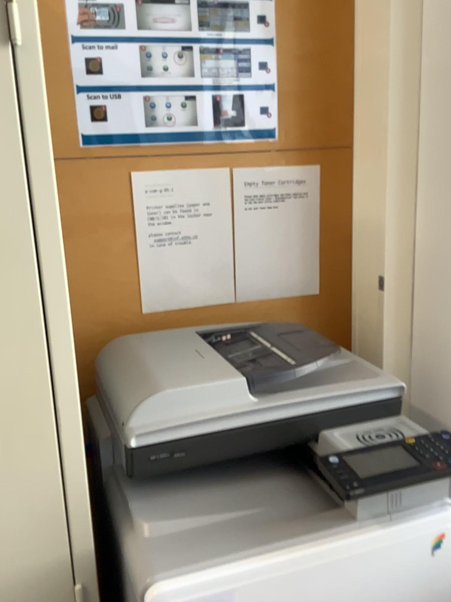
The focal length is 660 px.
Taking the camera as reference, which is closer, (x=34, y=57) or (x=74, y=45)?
(x=34, y=57)

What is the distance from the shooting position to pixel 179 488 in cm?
105

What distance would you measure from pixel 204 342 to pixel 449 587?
567 millimetres

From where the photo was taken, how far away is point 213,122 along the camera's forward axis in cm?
137

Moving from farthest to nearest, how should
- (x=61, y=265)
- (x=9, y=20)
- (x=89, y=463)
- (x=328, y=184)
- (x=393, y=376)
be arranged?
(x=328, y=184)
(x=393, y=376)
(x=89, y=463)
(x=61, y=265)
(x=9, y=20)

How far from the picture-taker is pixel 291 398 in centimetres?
105

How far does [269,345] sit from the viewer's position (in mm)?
1171

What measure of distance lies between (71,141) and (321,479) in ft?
2.59

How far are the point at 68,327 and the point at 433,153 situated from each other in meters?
0.75

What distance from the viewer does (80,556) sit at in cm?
92

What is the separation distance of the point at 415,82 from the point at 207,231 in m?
0.51

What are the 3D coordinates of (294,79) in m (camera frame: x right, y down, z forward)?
(0.15, -0.48, 1.41)

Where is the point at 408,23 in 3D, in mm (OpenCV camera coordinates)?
(340, -514, 1211)

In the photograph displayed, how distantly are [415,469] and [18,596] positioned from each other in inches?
22.4

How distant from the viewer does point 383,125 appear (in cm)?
129

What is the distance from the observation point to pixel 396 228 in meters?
1.28

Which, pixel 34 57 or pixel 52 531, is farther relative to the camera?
pixel 52 531

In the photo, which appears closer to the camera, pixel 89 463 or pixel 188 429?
pixel 188 429

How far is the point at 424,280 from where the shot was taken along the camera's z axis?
4.18 feet

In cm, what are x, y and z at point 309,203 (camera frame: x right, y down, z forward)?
(19, -22, 148)

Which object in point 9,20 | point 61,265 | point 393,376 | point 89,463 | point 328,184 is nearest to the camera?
point 9,20

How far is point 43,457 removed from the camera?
878 millimetres

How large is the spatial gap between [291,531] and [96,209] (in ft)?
2.44
